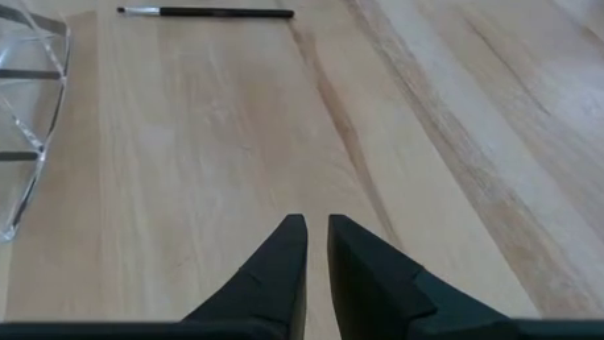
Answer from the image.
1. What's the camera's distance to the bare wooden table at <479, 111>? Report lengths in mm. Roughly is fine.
258 mm
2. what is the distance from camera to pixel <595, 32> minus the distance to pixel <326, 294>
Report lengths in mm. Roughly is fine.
95 mm
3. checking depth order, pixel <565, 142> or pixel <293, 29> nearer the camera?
Pixel <565, 142>
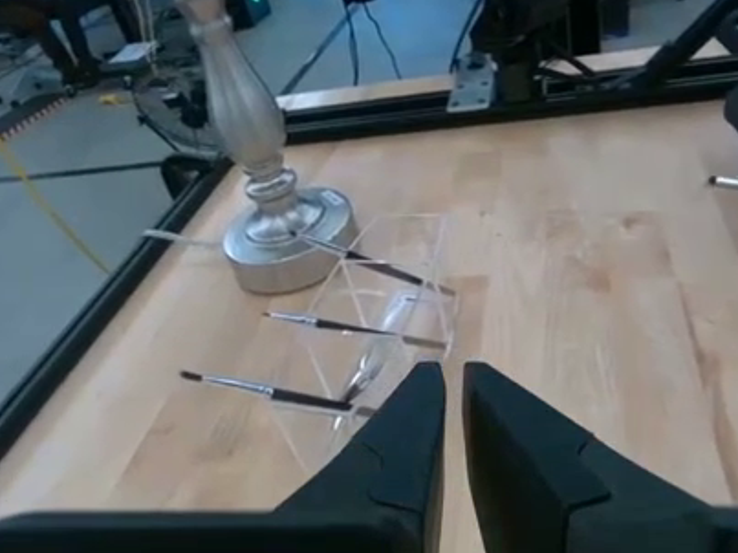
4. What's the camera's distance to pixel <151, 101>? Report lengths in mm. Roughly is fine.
2854 mm
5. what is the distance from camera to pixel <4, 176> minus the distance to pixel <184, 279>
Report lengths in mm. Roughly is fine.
2986 mm
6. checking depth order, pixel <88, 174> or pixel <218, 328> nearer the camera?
Pixel <218, 328>
